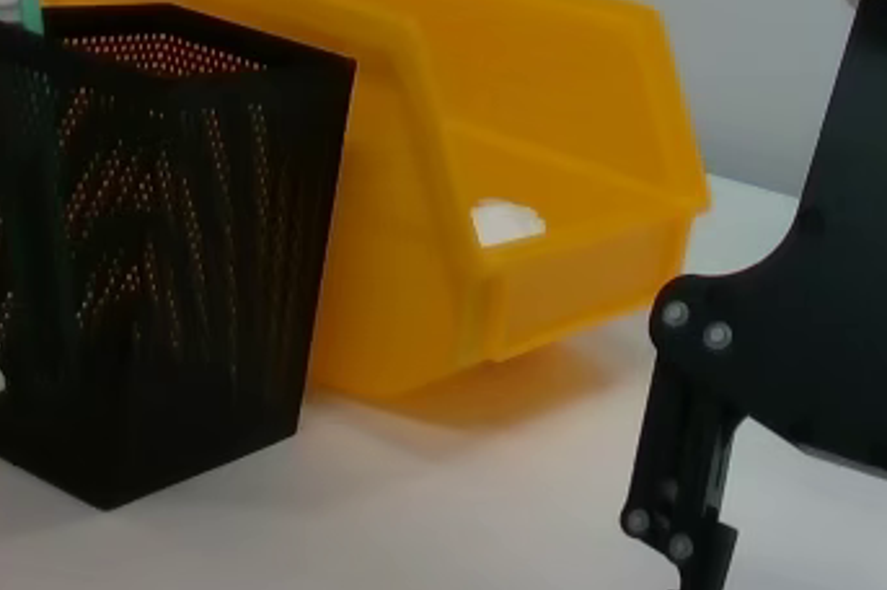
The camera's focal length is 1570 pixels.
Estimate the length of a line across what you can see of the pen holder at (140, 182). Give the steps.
True span ≈ 14.2 cm
Opposite edges: (107, 507), (162, 5)
Span in pixels = sqrt((162 - 107)^2 + (507 - 5)^2) = 505 px
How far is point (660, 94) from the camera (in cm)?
53.6
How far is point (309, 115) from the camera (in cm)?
40.8
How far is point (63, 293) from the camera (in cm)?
38.5
